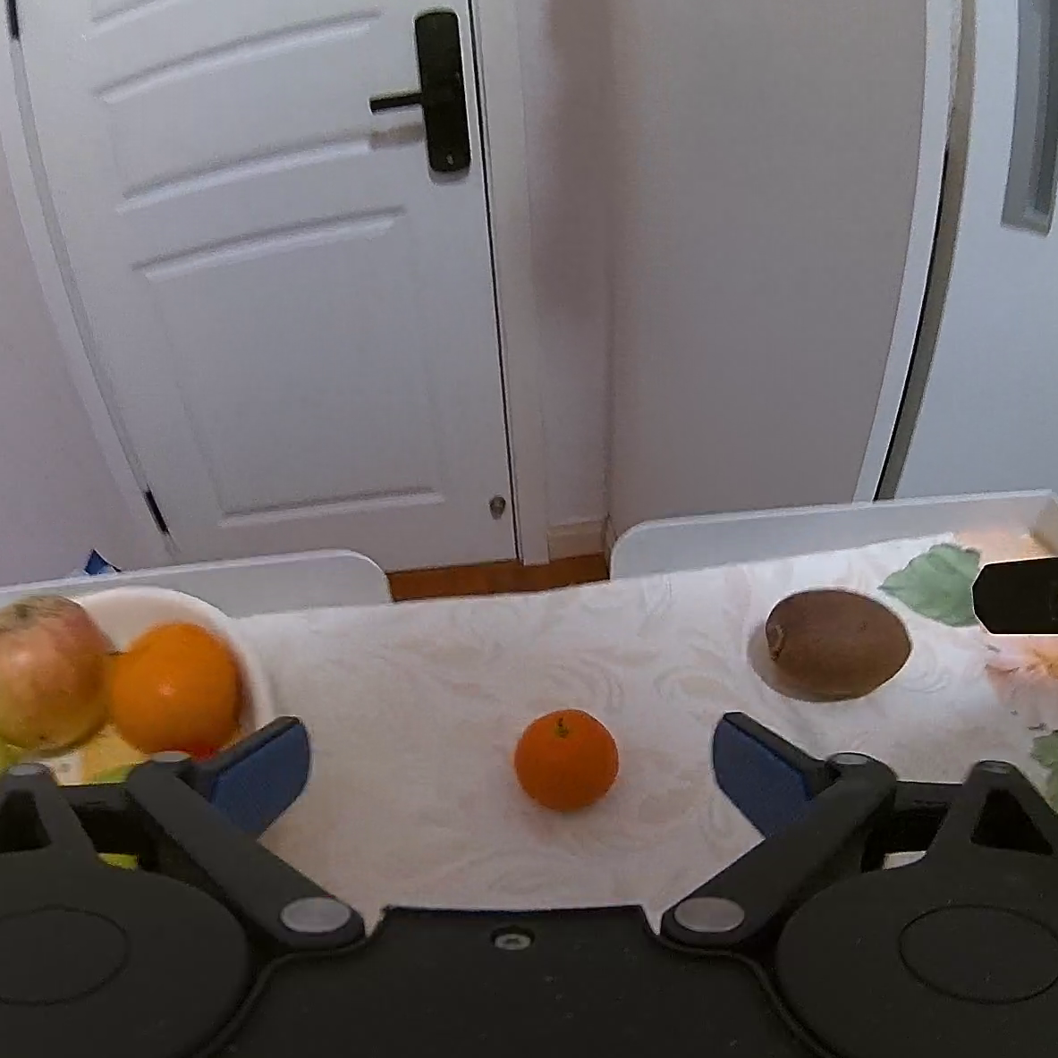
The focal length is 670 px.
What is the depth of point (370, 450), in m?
1.244
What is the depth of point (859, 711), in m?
0.252
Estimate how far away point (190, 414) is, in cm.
114.3
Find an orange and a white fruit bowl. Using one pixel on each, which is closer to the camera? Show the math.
Orange: at (564, 761), depth ≈ 21.6 cm
White fruit bowl: at (127, 612), depth ≈ 28.4 cm
Compare the depths: 21.6 < 28.4
Closer to the camera: orange
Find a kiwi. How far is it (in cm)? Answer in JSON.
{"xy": [827, 644], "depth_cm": 24.5}
